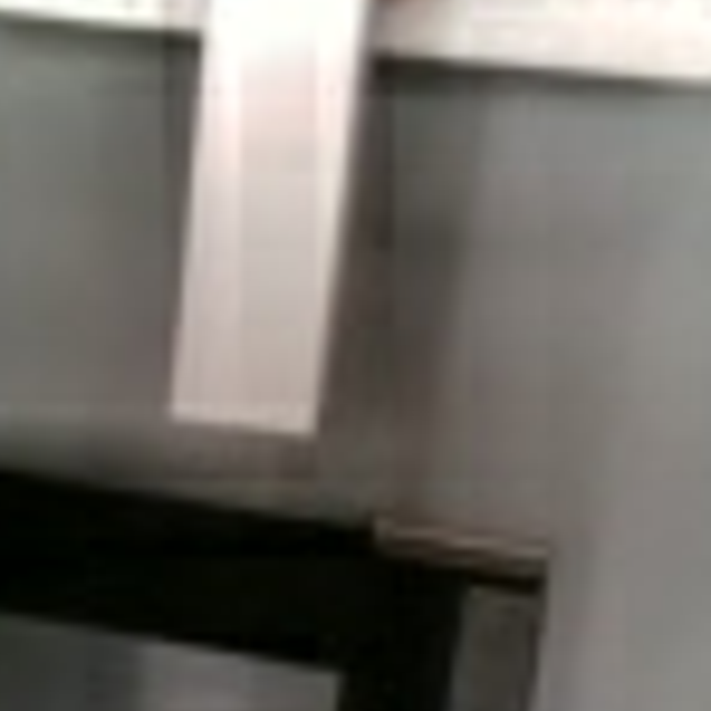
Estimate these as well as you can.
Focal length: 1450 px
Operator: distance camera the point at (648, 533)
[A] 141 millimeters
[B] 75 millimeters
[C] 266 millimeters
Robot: [C] 266 millimeters
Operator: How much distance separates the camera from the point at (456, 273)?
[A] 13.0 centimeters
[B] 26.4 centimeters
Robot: [B] 26.4 centimeters
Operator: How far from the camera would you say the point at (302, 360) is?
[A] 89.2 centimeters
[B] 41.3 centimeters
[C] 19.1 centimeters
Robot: [C] 19.1 centimeters
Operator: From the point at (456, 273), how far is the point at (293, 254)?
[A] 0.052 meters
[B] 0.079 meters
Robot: [B] 0.079 meters
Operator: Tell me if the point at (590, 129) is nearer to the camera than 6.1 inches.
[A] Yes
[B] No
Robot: [B] No
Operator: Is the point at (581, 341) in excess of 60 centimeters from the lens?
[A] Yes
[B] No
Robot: [B] No
